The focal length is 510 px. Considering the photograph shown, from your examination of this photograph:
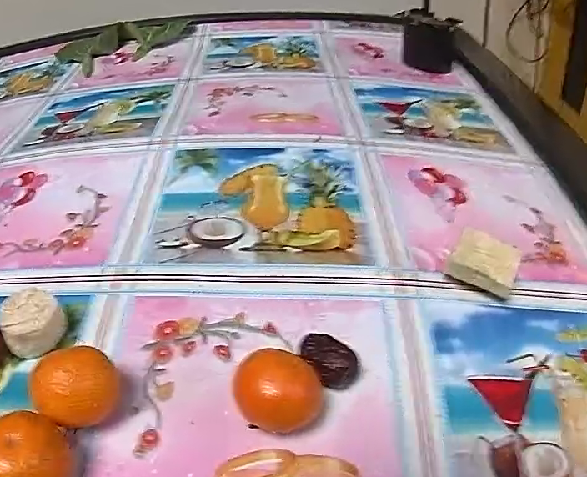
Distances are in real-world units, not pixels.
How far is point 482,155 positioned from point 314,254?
0.633ft

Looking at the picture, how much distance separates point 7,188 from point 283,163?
20.1 cm

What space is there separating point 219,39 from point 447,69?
26.8cm

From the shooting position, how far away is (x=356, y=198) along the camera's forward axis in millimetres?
324

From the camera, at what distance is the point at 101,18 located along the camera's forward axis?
1275mm

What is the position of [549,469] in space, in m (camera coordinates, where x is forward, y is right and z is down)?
(0.181, 0.113, 0.085)

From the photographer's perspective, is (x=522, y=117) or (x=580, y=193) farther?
(x=522, y=117)

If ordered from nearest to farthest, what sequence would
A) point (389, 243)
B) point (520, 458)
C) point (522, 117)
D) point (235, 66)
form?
1. point (520, 458)
2. point (389, 243)
3. point (522, 117)
4. point (235, 66)

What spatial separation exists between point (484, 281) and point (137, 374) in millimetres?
175

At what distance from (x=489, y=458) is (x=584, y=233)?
0.671 ft

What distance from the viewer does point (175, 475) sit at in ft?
0.565

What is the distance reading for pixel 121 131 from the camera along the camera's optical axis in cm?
39.7

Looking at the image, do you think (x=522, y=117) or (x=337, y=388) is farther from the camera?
(x=522, y=117)

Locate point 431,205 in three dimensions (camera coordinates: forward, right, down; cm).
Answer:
(32.3, 8.9, -2.4)

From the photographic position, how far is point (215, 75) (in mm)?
502

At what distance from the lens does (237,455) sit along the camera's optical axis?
0.181 m

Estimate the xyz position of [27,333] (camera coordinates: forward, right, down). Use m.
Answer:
(0.204, -0.118, 0.040)

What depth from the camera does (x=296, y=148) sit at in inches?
14.63

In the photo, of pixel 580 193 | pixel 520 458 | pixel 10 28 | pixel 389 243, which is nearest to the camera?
pixel 520 458

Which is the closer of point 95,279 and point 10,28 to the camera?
point 95,279

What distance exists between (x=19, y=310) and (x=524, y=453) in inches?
9.22

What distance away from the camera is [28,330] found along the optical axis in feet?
0.671

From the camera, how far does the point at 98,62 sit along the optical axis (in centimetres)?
56.9
